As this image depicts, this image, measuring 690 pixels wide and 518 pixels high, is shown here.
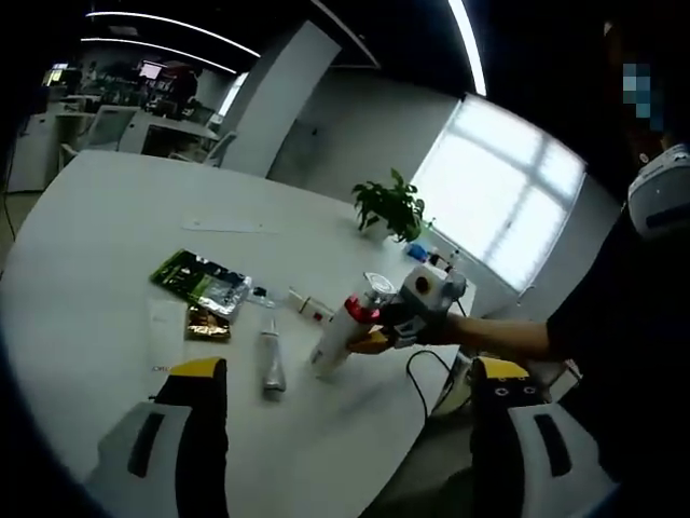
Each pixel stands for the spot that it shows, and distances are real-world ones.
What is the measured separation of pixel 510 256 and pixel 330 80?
3917mm

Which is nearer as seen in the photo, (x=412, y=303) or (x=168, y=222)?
(x=412, y=303)

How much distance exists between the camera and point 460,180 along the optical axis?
7.397 ft

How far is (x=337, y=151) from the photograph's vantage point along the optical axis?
3.03 metres

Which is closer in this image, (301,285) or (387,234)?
(301,285)

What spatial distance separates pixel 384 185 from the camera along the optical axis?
270.2 centimetres

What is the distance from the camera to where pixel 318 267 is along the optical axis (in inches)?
23.37

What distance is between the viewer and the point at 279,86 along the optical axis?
7.122 ft

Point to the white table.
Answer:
[98,247]

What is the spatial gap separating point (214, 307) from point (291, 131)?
13.337 ft

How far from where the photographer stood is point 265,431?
18.4cm

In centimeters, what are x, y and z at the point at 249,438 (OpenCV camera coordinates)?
(-10.5, 18.9, 16.5)

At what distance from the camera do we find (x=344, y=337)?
0.856 ft

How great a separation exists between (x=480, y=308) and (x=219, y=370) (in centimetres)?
255.4

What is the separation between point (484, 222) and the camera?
84.08 inches

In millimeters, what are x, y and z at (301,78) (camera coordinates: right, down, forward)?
(-635, -2376, 2266)

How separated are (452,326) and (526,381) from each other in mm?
294

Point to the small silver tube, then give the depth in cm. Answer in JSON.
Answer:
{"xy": [271, 362], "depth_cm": 24.2}

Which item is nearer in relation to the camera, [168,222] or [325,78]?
[168,222]
